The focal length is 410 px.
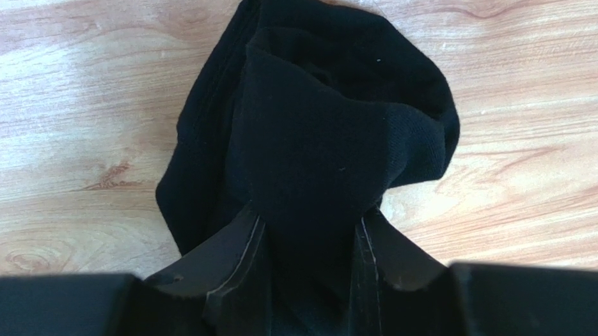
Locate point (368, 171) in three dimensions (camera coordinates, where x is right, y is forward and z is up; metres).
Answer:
(0.020, 0.119, -0.001)

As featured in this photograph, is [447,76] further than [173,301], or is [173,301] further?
[447,76]

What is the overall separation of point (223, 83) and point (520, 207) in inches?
5.71

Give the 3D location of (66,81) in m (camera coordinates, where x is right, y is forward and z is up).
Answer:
(-0.087, 0.155, 0.033)

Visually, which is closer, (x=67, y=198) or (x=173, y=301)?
(x=173, y=301)

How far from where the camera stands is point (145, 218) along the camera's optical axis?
185 millimetres

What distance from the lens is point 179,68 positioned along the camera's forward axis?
15.4cm

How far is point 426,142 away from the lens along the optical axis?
0.136 m

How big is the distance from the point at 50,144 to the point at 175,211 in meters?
0.058

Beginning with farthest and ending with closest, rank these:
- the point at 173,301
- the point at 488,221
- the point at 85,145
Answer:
the point at 488,221
the point at 85,145
the point at 173,301

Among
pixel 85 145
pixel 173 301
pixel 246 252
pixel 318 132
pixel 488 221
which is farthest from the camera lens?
pixel 488 221

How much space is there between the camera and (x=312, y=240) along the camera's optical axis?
0.412 ft

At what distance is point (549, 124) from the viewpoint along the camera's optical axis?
0.556 feet

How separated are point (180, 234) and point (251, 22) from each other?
87 millimetres

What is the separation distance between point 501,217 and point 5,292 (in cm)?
19.8

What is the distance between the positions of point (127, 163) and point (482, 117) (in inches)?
5.82

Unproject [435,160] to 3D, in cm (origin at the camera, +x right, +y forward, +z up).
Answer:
(4.9, 14.6, 0.3)

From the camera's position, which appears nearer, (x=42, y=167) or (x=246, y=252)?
(x=246, y=252)

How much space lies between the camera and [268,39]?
0.460 ft

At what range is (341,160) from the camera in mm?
119

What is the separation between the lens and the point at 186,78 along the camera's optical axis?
0.511 ft

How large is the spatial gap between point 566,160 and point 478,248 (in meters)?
0.057

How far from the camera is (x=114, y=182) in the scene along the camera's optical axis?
0.176 metres
